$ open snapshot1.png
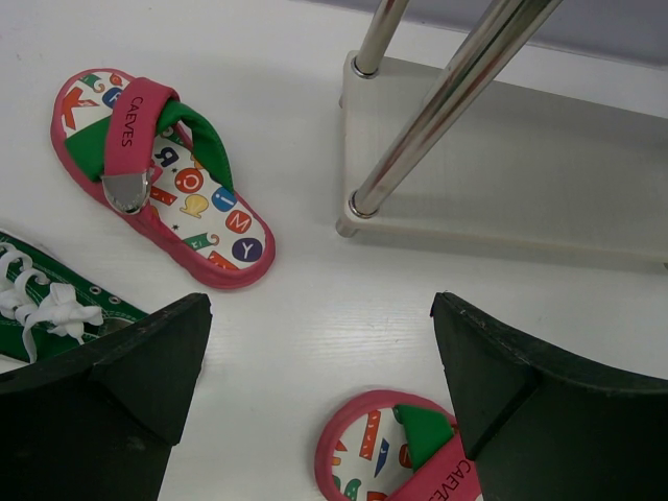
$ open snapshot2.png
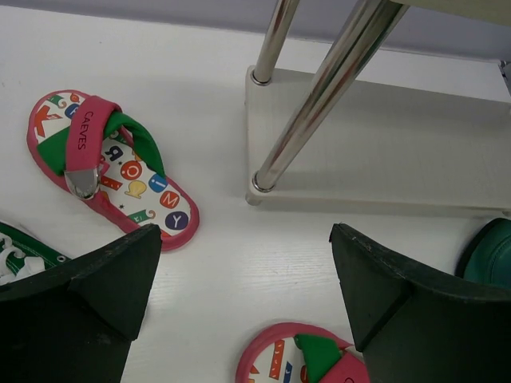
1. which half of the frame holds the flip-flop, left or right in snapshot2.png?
Left.
